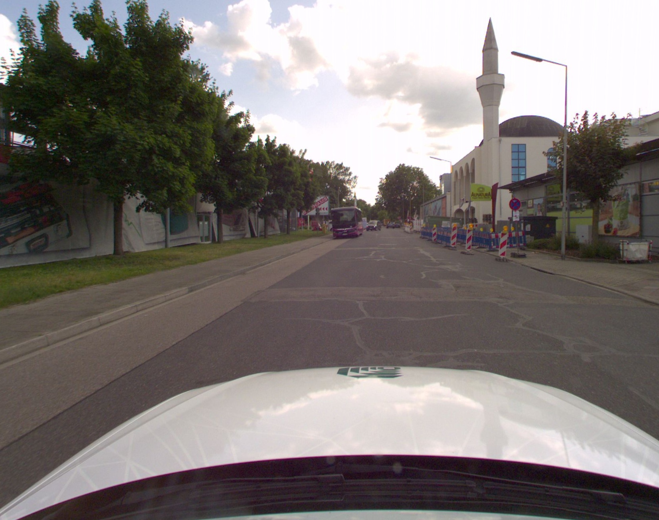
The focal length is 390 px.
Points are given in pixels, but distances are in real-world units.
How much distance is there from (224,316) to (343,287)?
3250 mm

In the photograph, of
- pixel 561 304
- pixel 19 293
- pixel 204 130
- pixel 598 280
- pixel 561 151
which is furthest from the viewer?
pixel 561 151

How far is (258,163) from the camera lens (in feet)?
81.0

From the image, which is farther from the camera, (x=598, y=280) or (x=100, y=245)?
(x=100, y=245)

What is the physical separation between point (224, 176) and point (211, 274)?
11.4 metres

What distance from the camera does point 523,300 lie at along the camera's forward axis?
749 cm

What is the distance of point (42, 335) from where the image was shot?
5967 millimetres

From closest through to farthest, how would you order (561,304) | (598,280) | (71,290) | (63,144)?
(561,304), (71,290), (598,280), (63,144)

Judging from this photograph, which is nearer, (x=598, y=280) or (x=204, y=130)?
(x=598, y=280)

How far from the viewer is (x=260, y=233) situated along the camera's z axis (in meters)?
40.0

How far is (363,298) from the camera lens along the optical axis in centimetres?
799

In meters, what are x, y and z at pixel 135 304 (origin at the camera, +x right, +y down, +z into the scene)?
(-3.71, 0.80, 8.03)

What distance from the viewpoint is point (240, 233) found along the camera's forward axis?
1295 inches

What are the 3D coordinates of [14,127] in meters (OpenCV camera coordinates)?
(-10.02, -4.27, 13.03)

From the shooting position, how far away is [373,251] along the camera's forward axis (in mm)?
19599

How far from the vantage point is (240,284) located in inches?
417

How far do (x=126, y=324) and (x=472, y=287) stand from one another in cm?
711

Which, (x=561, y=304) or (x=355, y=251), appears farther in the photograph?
(x=355, y=251)

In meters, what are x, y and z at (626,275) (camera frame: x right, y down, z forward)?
(8.92, 0.48, 10.92)

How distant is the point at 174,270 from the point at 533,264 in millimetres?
13242

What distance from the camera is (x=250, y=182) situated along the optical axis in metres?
23.6

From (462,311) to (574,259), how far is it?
12055mm

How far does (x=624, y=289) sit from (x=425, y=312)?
6.21 meters
